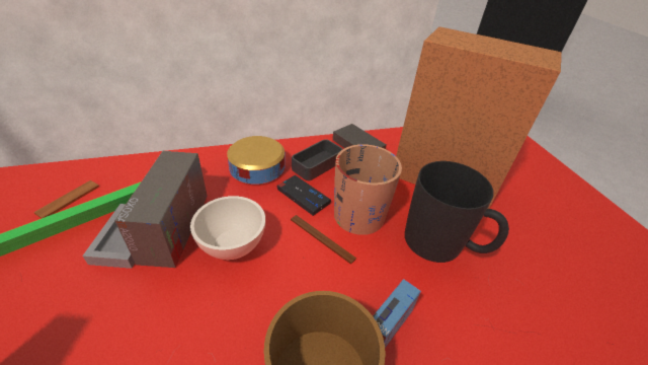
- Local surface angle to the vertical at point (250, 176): 0°
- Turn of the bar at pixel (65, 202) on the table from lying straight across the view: 60°
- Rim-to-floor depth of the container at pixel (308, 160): 0.022 m
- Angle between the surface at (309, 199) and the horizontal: 0°
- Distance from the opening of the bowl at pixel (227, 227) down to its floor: 0.039 m
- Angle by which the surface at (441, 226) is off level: 88°
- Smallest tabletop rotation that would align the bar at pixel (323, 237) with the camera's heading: 52°
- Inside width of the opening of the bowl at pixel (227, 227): 0.075 m
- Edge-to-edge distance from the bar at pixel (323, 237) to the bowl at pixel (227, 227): 0.049 m
